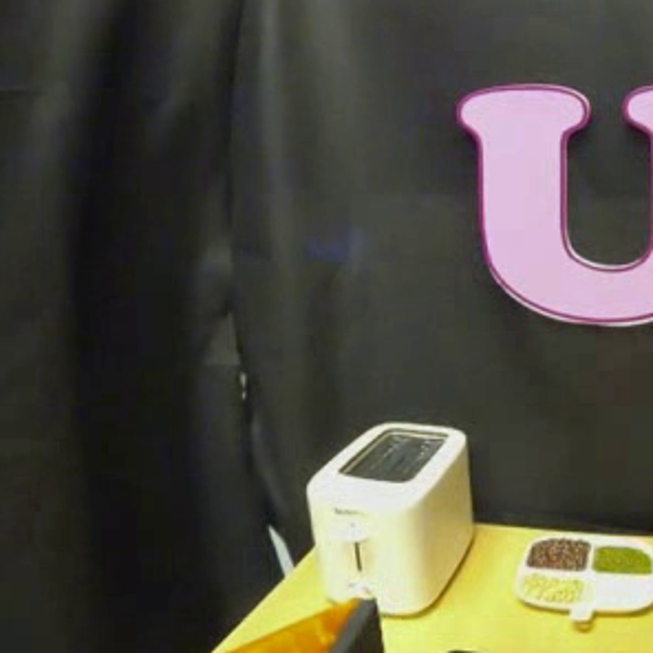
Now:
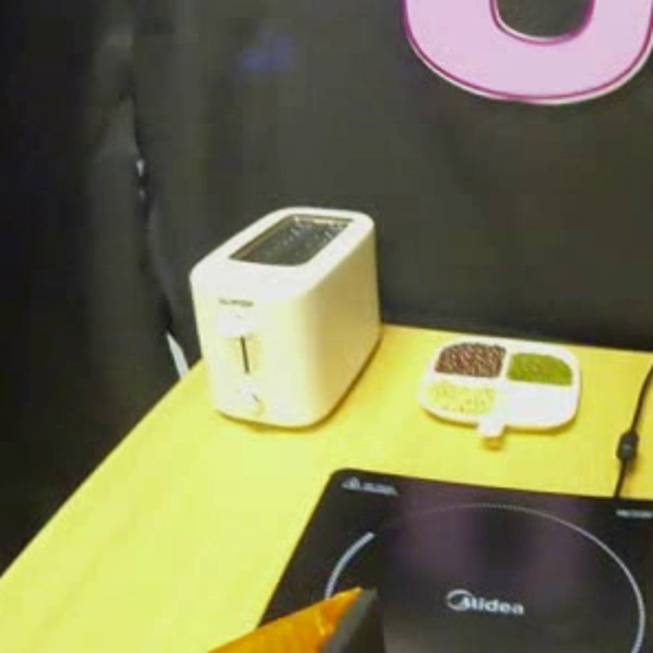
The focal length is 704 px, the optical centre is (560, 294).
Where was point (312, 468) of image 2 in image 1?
[421, 651]
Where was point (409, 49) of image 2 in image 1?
[490, 278]
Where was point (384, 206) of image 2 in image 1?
[474, 419]
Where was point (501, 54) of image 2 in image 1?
[575, 281]
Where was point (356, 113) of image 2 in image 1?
[443, 333]
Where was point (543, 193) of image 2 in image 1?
[619, 401]
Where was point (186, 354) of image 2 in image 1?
[290, 546]
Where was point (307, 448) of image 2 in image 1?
[414, 633]
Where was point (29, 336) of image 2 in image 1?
[138, 522]
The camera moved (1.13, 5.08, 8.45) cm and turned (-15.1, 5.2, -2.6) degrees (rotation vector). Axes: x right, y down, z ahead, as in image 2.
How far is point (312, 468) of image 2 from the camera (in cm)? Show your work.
Same point in image 1: (421, 651)
Lens distortion: too large to triangulate
Depth ≈ 58.8 cm
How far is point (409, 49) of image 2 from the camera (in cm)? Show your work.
Same point in image 1: (490, 278)
Lens distortion: too large to triangulate
Depth ≈ 72.2 cm
